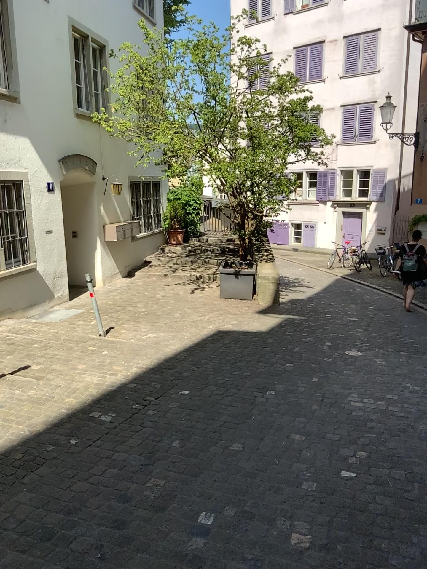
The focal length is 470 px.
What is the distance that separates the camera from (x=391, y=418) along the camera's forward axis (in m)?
3.72

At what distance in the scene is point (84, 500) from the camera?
259cm

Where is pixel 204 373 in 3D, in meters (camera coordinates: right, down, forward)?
(-0.10, 0.92, 4.82)

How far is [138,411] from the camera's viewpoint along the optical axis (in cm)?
384

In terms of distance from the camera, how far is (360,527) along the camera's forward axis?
2.37m

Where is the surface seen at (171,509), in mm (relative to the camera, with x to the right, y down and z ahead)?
(-229, 1200, 2512)

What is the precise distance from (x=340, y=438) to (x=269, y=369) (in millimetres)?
1626

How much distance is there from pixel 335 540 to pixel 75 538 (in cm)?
125

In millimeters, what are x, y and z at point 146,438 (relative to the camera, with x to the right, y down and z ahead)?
(-479, 1098, 3354)

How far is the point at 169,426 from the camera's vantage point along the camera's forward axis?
3.54 m

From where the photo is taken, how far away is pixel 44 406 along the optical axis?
389 cm

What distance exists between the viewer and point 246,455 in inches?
122

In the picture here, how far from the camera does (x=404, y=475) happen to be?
112 inches

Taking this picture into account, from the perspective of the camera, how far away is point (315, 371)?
4.89 meters

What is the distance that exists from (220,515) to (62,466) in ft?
3.59
